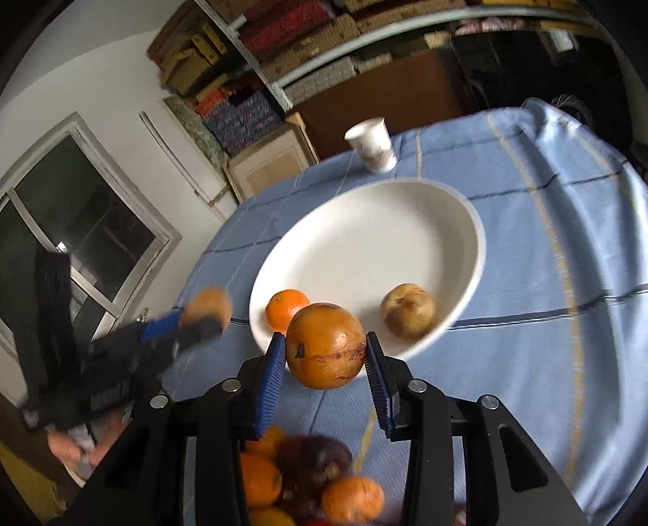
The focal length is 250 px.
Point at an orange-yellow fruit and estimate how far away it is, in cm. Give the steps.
Location: (325, 338)
Endpoints: (286, 346), (365, 346)
Size in the image = 365 - 286 = 79 px
Physical size ≈ 3.7 cm
Depth = focal length * physical size / size in the image = 250 * 3.7 / 79 = 11.7 cm
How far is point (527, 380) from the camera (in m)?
0.119
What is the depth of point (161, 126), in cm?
110.4
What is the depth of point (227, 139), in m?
1.434
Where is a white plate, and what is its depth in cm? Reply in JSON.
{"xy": [381, 236], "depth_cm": 29.0}
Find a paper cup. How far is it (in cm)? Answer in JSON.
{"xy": [369, 139], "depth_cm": 36.2}
